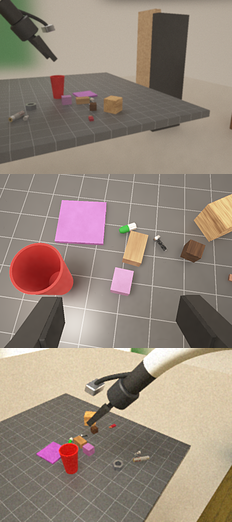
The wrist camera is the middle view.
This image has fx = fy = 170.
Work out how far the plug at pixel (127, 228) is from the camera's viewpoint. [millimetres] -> around 320 millimetres
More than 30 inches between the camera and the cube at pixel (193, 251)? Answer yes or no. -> no
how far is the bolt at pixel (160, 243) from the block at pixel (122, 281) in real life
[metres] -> around 0.111 metres
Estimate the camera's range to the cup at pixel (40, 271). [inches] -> around 10.3 inches
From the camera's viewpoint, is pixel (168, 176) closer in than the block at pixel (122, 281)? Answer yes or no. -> no
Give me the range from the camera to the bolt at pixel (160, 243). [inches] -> around 12.5 inches
